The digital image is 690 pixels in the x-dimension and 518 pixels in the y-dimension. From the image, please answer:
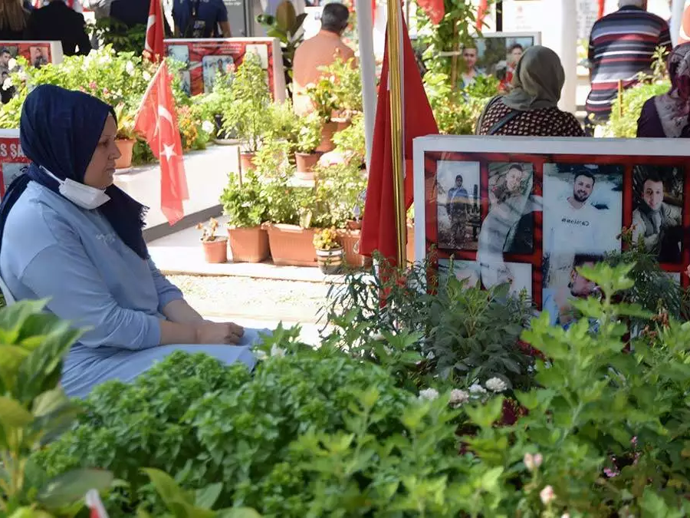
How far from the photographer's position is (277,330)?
6.60 ft

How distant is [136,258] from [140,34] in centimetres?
975

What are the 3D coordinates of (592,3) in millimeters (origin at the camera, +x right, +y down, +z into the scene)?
(3313, -3423, 14401)

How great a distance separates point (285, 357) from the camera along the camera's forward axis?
5.82 feet

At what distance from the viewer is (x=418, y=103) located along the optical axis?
387cm

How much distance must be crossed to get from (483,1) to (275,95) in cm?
220

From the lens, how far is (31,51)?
10.0 metres

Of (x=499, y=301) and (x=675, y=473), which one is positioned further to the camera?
(x=499, y=301)

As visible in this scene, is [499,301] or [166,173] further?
[166,173]

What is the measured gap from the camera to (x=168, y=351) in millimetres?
3040

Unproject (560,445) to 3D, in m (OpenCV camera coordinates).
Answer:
(0.29, 0.25, 1.47)

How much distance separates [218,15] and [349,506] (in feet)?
36.3

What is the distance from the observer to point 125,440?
4.89ft

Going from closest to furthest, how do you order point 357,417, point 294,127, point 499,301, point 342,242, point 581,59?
point 357,417 < point 499,301 < point 342,242 < point 294,127 < point 581,59

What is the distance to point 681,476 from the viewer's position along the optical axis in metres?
1.79

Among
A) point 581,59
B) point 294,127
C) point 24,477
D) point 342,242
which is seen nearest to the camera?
point 24,477

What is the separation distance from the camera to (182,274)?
6.68 metres

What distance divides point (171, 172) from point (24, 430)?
5.93 metres

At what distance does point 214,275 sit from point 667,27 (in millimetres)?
4390

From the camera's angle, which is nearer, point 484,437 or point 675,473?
point 484,437

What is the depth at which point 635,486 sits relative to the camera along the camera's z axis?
163 centimetres

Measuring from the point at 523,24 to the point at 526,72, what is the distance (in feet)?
37.8

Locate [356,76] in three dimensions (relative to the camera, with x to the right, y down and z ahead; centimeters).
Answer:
(10, -152, 889)
